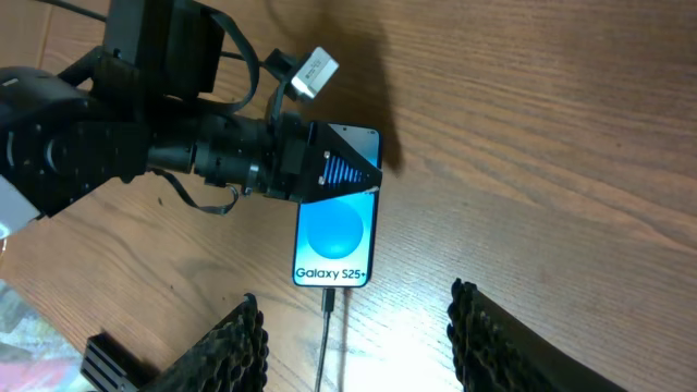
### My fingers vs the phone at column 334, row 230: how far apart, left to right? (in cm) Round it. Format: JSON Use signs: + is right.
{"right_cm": -1}

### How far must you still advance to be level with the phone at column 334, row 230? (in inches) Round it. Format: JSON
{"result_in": 8}

